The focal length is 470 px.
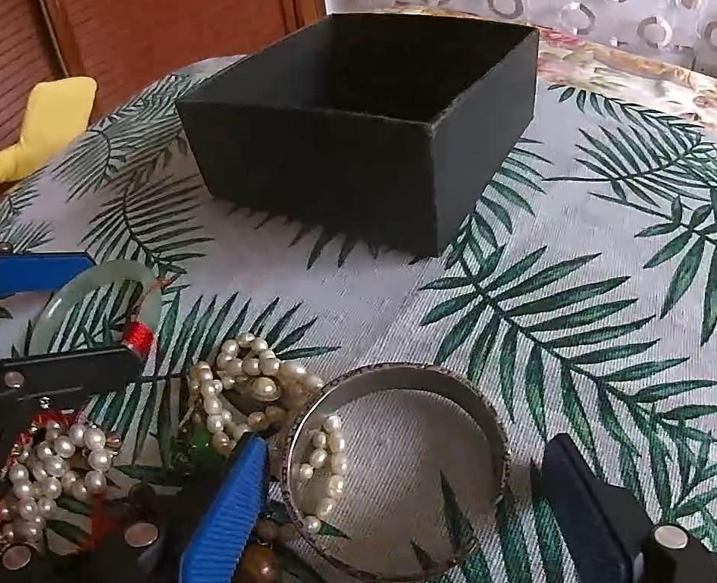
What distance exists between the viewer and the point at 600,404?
0.401ft

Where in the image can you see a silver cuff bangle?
(409, 377)

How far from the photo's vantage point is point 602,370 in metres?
0.128

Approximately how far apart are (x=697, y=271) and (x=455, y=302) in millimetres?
100

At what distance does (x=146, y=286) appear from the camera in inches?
7.40

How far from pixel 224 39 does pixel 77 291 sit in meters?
1.094

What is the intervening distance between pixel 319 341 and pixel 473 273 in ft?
0.197

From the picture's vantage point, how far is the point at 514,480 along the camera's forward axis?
4.44 inches

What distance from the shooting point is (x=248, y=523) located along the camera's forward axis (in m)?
0.094

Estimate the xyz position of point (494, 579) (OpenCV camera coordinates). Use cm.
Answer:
(3.2, 7.1, 9.6)

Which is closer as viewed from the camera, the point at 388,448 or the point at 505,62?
the point at 388,448

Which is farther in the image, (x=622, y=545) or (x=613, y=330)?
(x=613, y=330)

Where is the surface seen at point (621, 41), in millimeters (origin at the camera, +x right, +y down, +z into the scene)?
(1052, -1073, 1517)

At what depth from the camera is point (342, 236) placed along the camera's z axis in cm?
19.0

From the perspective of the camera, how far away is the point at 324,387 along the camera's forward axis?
131mm

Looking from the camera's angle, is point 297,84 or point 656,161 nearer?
point 656,161

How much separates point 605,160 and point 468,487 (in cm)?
17.5

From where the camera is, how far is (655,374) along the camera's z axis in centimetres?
12.4
